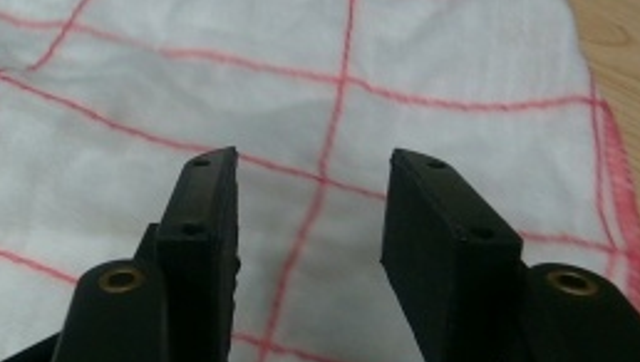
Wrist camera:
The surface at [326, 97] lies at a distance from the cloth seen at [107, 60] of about 2.9 in.
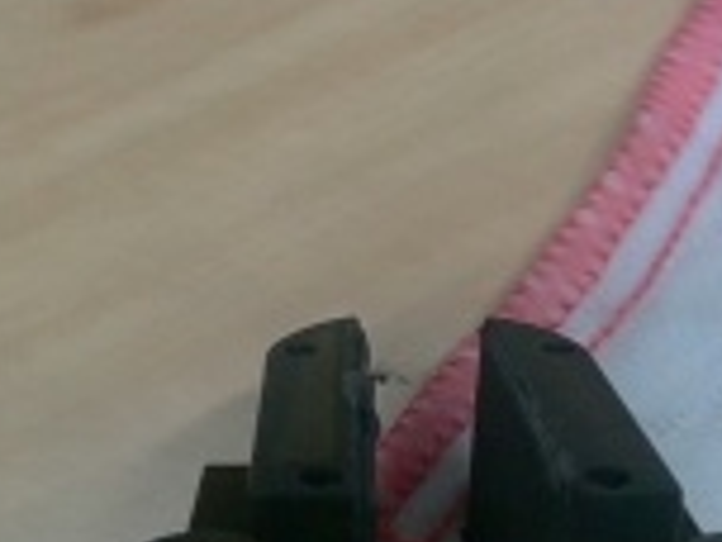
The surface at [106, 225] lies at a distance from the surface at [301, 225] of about 1.0 in.
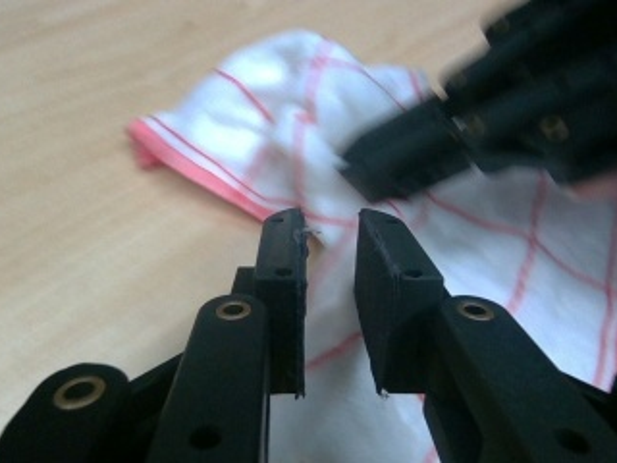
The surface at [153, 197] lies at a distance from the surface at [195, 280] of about 1.9 in.
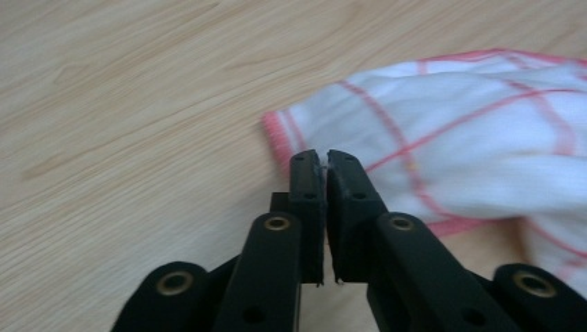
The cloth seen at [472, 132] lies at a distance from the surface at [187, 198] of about 4.6 in.
